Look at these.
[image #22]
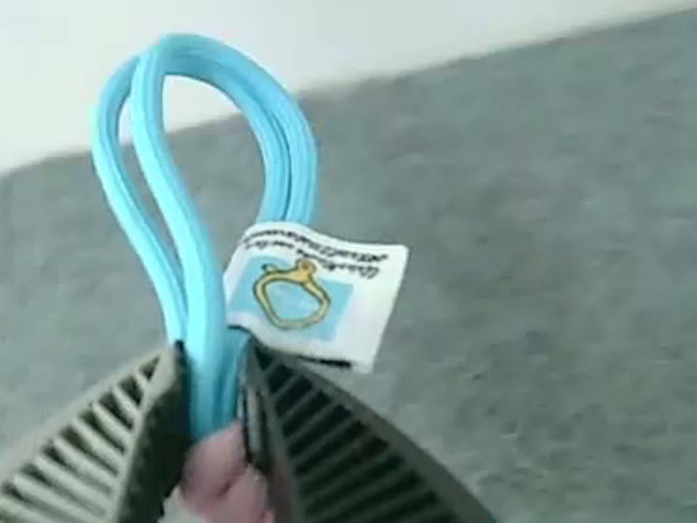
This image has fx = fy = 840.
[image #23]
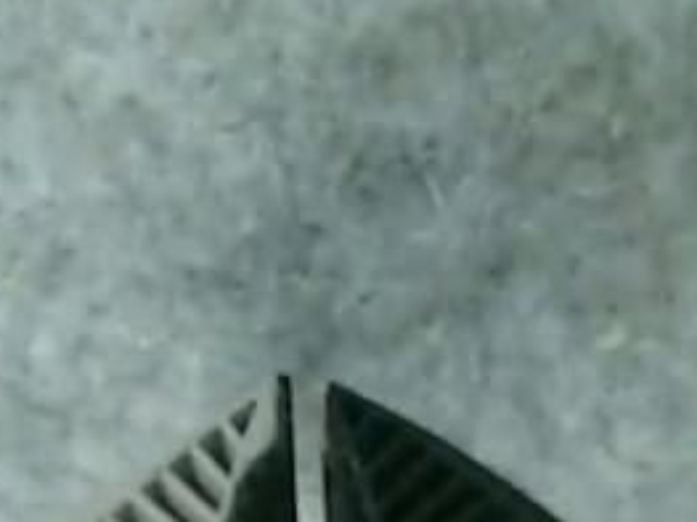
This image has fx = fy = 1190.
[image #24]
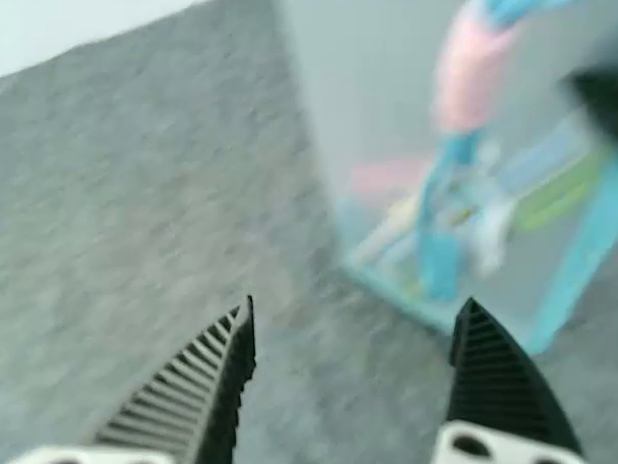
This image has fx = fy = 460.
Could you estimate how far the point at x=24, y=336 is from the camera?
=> 299 mm.
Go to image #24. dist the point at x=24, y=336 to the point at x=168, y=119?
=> 176 mm.
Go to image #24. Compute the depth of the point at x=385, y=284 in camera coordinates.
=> 274 mm.
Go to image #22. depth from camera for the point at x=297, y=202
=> 158 mm.
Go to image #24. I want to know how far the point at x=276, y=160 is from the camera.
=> 312 mm.
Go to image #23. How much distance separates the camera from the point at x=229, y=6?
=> 115 mm.
